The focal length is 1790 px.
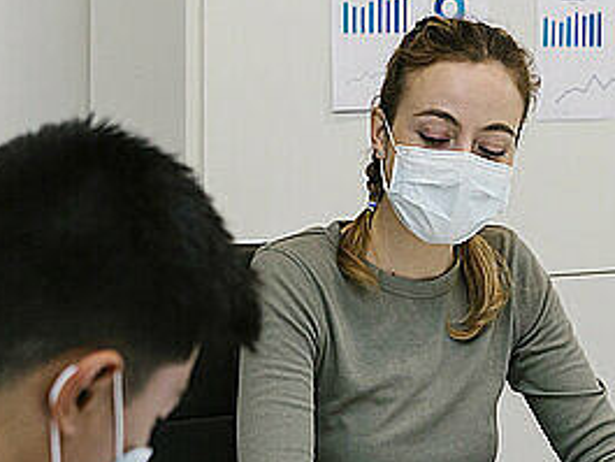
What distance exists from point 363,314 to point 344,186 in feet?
2.82

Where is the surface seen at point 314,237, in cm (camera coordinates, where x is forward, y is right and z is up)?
(229, 1, -1)

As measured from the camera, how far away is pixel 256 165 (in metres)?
3.04

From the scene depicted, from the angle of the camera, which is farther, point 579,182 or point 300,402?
point 579,182

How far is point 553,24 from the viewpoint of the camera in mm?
3236

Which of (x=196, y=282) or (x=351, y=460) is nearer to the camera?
(x=196, y=282)

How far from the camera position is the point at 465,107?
88.9 inches

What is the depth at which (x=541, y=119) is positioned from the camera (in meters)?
3.24

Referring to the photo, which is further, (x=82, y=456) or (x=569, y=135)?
(x=569, y=135)

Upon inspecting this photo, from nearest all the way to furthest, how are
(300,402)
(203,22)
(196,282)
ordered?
(196,282), (300,402), (203,22)

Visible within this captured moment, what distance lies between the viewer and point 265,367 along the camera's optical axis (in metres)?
2.13

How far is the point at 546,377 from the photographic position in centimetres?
235

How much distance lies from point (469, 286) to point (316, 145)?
80 centimetres

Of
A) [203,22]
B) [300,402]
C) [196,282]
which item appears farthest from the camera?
[203,22]

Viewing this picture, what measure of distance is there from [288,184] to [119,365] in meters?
1.91

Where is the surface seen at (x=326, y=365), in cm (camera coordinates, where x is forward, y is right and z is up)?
(223, 2, -17)

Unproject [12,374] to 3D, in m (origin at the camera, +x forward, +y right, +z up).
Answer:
(1.15, -0.19, -0.09)

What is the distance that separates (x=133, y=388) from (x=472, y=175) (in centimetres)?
111

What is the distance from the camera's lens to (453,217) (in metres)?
2.22

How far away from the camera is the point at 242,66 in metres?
3.00

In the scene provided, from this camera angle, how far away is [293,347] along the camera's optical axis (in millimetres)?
2162

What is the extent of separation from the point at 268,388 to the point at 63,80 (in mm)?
1329

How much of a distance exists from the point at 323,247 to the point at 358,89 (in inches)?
33.6
